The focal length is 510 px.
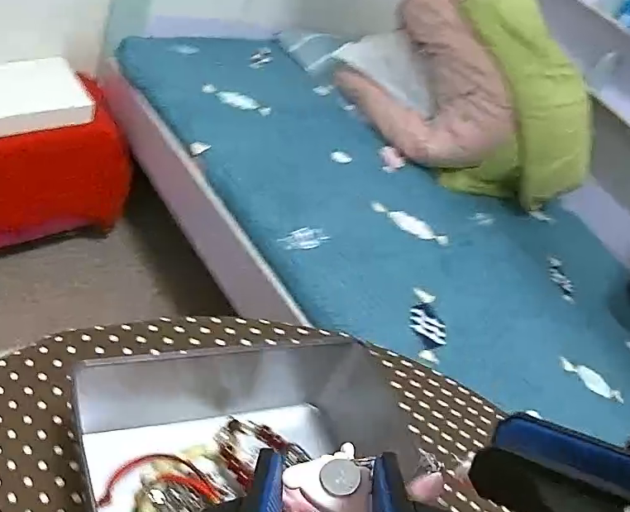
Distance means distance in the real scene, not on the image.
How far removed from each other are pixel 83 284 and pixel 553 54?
1.351 meters

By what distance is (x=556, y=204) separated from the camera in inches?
60.29

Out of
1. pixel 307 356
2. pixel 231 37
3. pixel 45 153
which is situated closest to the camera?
pixel 307 356

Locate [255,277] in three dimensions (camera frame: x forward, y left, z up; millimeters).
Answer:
(862, 102, -36)

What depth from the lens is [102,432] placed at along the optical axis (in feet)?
0.740

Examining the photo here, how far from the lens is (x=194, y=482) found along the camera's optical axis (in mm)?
220

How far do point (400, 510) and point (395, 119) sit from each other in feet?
4.185

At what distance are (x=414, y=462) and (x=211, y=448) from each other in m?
0.102

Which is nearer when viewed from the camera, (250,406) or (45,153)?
(250,406)

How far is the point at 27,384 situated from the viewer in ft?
0.764

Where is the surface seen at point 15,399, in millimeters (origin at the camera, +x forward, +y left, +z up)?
(223, 157, -69)

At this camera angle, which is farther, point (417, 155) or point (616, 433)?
point (417, 155)

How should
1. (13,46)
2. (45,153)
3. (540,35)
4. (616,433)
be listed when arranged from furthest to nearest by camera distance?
(540,35), (13,46), (45,153), (616,433)

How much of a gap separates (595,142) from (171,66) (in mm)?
1289

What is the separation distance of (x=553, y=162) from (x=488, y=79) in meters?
0.278

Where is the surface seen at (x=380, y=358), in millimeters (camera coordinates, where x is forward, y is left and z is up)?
(344, -45, -70)

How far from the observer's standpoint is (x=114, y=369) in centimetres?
19.1

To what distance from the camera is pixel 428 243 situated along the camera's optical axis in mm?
1031

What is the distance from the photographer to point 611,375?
0.960 meters

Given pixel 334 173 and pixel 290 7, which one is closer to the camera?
pixel 334 173

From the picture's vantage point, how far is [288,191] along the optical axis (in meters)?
0.974

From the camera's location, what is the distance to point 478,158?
1220 millimetres

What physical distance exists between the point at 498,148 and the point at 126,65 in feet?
3.115
